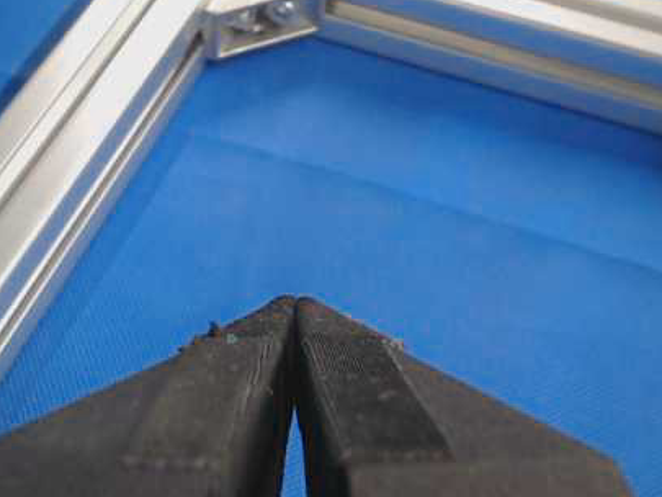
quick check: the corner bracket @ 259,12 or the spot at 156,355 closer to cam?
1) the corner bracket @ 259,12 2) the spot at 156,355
2
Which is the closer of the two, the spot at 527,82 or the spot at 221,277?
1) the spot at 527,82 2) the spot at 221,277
2
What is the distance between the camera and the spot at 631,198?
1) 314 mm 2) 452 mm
1
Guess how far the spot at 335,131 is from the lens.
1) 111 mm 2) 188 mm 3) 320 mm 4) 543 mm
3
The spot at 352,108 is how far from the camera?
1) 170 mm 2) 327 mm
2
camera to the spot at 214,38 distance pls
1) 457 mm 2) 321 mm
2
